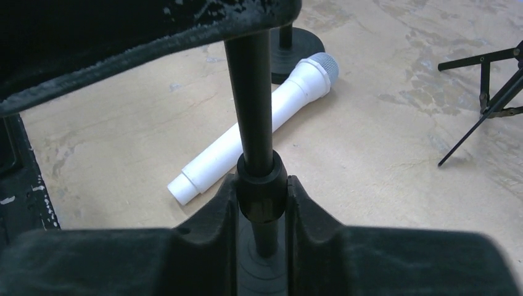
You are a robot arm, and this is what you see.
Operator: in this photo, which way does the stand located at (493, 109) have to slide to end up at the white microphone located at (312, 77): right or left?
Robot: left
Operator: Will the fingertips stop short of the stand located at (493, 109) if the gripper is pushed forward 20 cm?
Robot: no
